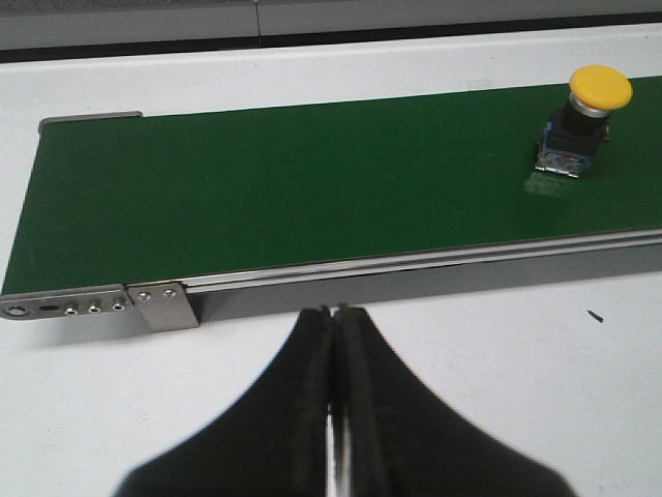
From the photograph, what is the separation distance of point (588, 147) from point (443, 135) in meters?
0.101

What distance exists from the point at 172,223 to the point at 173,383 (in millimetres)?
112

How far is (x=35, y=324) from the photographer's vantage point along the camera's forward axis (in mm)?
376

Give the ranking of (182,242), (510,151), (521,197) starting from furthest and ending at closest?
1. (510,151)
2. (521,197)
3. (182,242)

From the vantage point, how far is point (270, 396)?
77 mm

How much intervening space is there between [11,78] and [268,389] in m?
0.575

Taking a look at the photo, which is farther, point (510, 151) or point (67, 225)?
point (510, 151)

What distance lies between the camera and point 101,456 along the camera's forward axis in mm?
327

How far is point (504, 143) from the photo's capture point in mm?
391

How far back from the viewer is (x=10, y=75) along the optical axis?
527 mm

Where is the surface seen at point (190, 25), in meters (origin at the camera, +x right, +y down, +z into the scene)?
(-0.148, -0.210, 0.538)

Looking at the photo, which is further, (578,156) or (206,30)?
(206,30)

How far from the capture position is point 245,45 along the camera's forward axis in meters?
0.563

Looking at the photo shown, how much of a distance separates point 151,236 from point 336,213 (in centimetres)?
12.5

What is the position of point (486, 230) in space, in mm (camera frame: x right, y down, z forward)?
(105, 3, 346)

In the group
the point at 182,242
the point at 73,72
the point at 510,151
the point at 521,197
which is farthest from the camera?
the point at 73,72

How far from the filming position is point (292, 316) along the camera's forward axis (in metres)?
0.387

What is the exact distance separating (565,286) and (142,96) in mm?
429

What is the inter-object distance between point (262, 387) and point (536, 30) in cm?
62.0

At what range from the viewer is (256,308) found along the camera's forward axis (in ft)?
1.274

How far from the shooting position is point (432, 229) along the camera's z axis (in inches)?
13.61

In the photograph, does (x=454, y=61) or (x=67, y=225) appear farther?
(x=454, y=61)

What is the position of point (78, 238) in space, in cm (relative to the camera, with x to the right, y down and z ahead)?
(-16.8, 0.9, 33.7)
